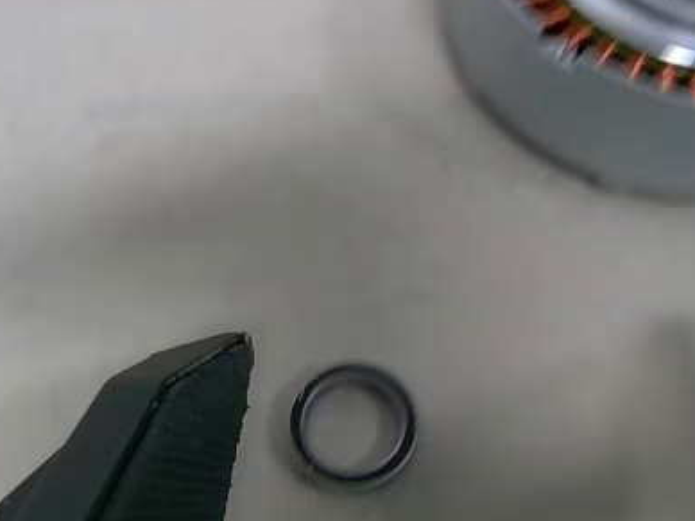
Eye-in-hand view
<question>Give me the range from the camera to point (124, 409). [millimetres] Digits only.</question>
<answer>74</answer>
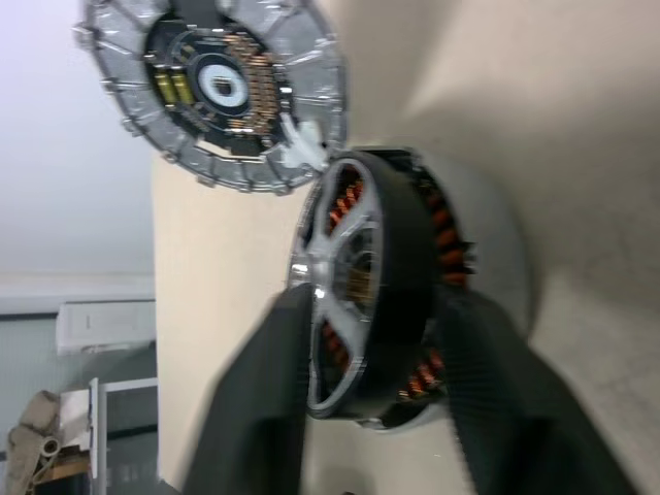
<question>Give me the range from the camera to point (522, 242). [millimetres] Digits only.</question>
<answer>119</answer>
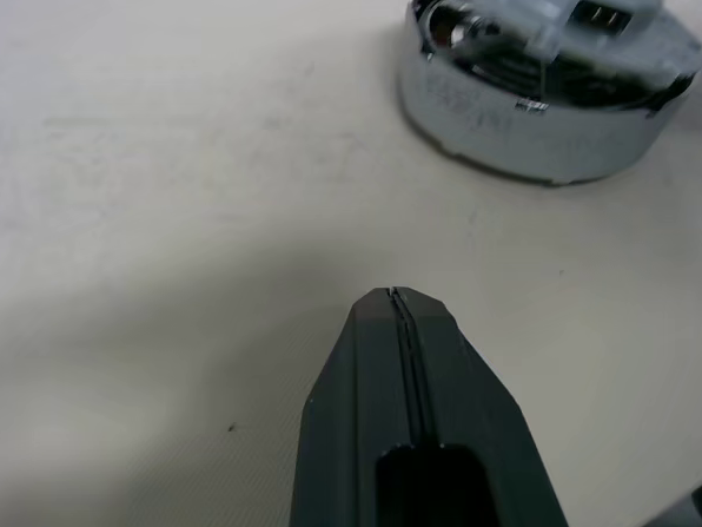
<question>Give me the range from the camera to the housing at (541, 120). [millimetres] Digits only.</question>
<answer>129</answer>
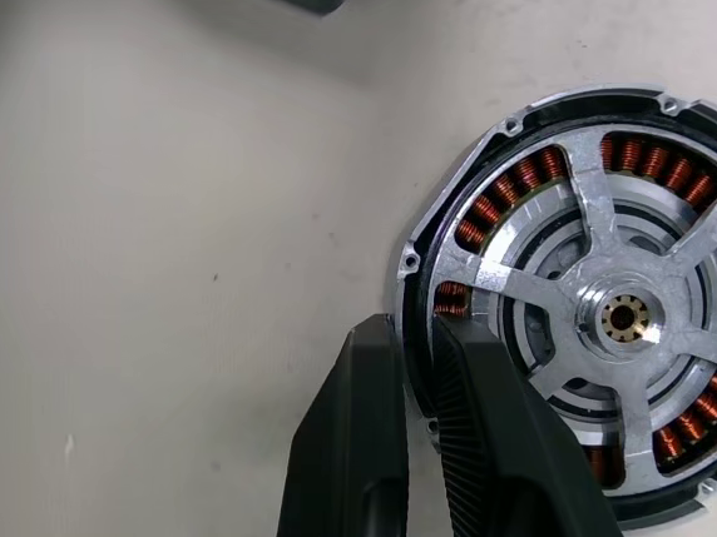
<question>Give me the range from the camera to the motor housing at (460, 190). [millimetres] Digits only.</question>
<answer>109</answer>
